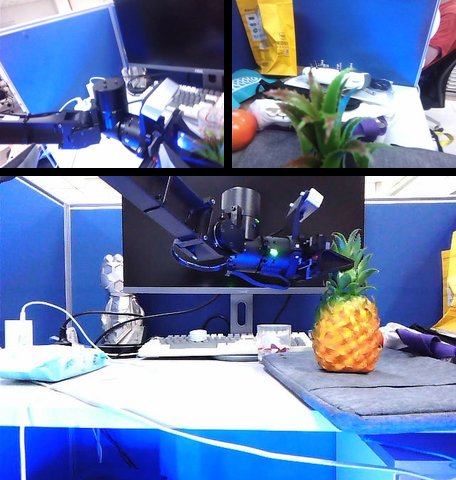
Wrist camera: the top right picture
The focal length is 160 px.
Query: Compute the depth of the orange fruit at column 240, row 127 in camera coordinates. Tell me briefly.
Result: The orange fruit at column 240, row 127 sits about 0.282 meters away.
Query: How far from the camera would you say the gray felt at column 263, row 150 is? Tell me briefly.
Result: About 0.272 meters.
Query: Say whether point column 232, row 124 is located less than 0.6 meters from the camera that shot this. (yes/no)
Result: yes
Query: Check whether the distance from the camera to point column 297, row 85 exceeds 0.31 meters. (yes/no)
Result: yes
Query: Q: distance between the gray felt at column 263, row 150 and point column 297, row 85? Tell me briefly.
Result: Around 0.173 meters.
